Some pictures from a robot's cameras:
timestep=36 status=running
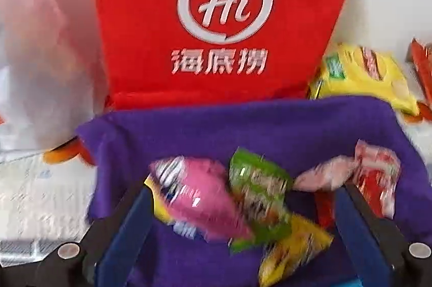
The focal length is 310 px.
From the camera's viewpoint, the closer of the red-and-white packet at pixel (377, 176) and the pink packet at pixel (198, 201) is the pink packet.
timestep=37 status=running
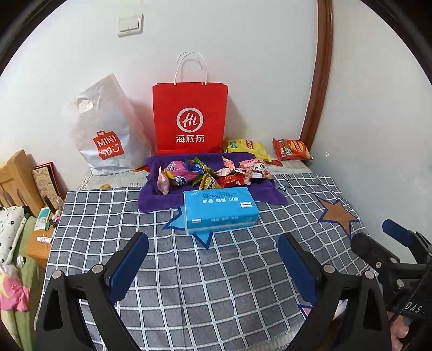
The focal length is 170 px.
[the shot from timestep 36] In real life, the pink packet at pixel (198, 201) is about 2.9 inches long.
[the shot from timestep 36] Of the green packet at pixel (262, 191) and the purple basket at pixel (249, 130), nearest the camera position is the green packet.
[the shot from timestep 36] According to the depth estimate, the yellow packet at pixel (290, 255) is 8.7 inches from the camera.
